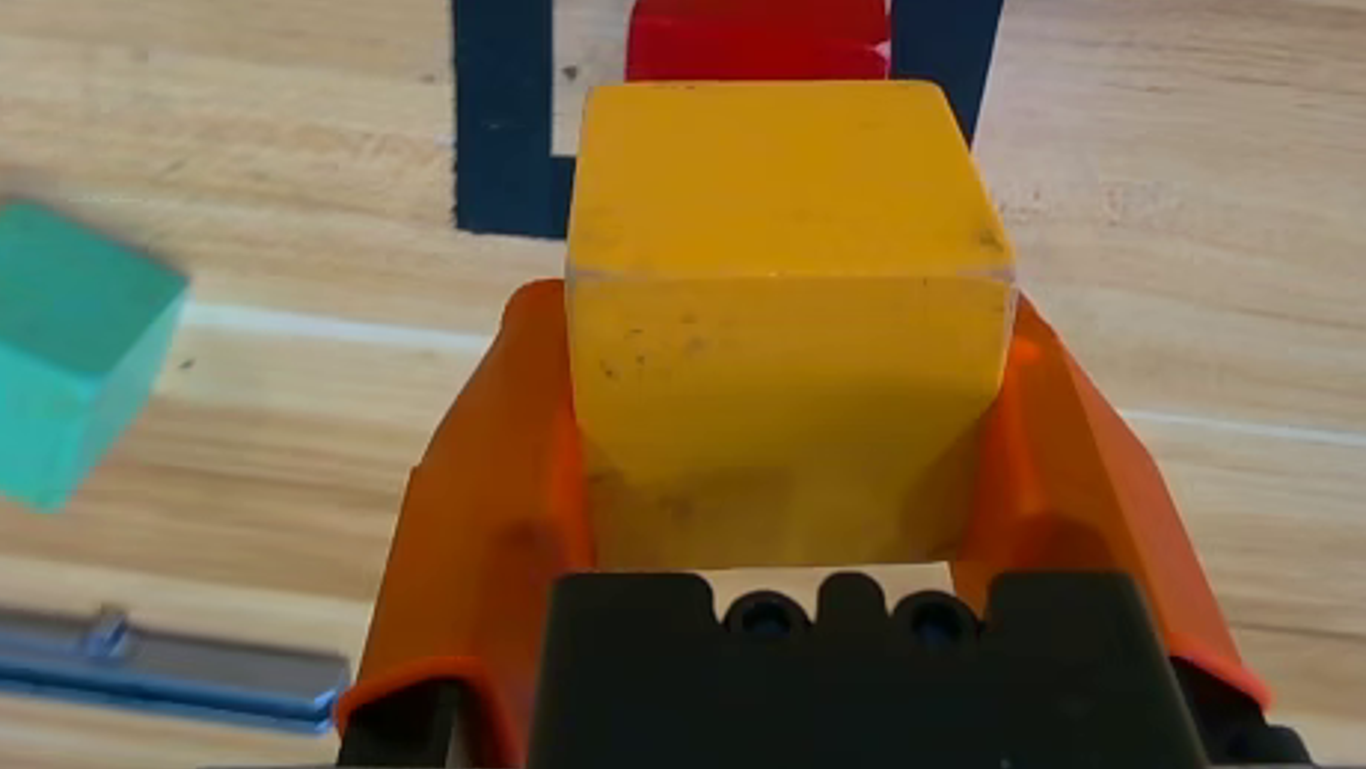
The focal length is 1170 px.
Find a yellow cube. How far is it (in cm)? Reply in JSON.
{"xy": [785, 295], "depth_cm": 10.8}
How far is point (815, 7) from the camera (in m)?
0.188
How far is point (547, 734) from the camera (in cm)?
6.8
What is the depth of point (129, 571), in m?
0.310
